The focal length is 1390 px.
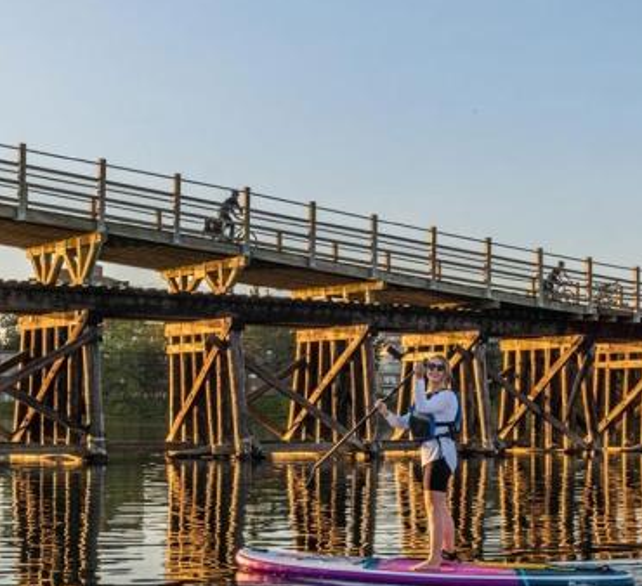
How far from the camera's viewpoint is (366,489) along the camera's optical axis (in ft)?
75.9

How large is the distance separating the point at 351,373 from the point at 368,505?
576 inches

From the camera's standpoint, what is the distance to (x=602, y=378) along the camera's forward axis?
4303 cm

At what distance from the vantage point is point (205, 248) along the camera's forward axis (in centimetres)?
3453

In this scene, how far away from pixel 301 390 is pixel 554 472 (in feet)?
29.1

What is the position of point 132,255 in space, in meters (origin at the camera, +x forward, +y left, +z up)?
(35.73, 4.82, 0.94)

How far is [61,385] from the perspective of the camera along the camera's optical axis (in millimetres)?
29740

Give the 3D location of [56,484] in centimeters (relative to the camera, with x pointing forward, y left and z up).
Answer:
(2291, 439, -318)

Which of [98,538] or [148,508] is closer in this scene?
[98,538]

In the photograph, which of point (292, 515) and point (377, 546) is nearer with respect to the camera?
point (377, 546)

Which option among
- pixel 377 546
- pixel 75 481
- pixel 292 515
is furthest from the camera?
pixel 75 481

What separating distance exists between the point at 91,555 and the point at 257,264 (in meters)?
23.5

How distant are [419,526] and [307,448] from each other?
50.5 ft

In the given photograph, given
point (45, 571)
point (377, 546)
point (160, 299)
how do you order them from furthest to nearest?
point (160, 299), point (377, 546), point (45, 571)

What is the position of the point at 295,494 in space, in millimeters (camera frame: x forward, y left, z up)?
(21286, 389, -3121)

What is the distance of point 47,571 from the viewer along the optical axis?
11.1 m

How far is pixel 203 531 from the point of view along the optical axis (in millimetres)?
14982

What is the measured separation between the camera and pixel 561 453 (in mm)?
38924

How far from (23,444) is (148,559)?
15715 millimetres

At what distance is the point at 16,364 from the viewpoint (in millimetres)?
29828

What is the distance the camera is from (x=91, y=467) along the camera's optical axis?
2831cm

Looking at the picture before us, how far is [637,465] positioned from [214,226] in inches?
466

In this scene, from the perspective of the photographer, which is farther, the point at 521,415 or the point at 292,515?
the point at 521,415
